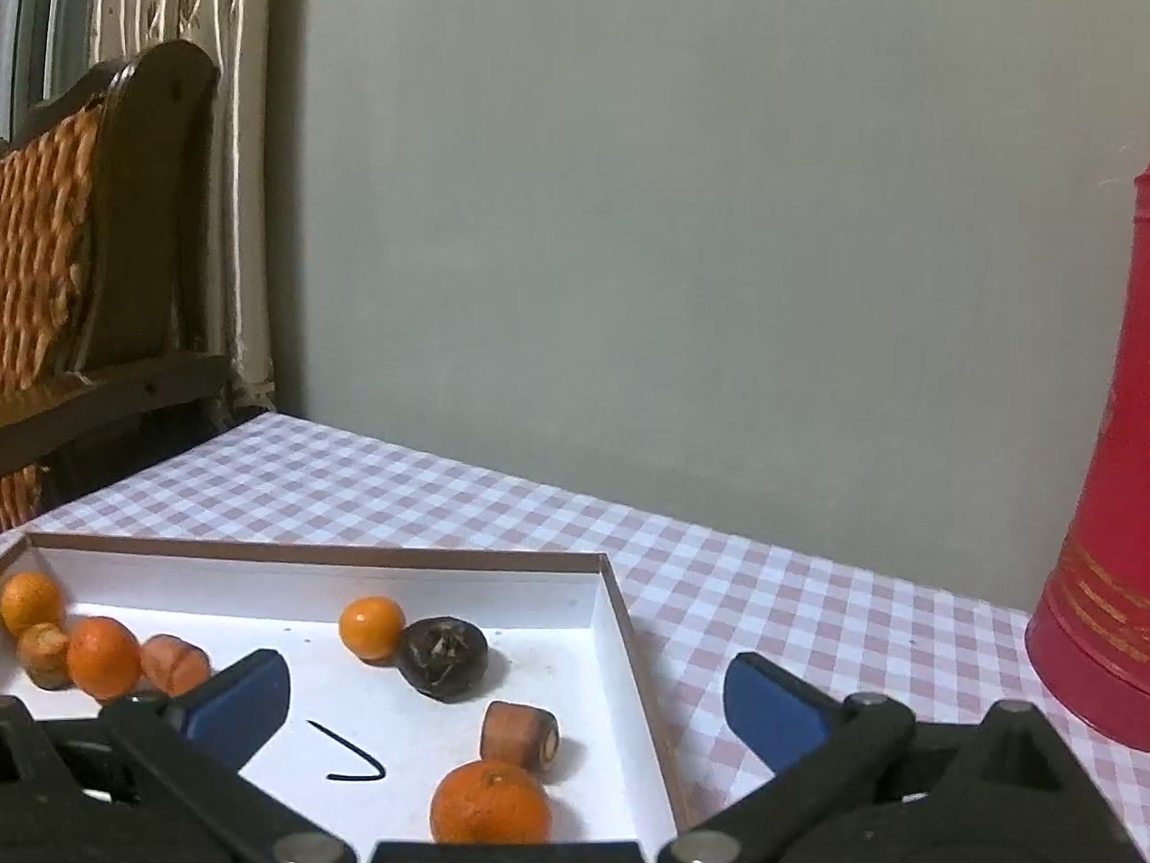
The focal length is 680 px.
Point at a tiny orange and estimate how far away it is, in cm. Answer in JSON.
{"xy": [371, 625], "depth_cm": 30.5}
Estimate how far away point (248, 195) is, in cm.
58.4
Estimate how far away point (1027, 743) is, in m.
0.07
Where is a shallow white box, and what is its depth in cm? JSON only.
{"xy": [552, 620], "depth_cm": 34.0}
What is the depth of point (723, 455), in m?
0.48
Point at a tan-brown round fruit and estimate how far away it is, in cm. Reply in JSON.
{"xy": [44, 645], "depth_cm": 26.3}
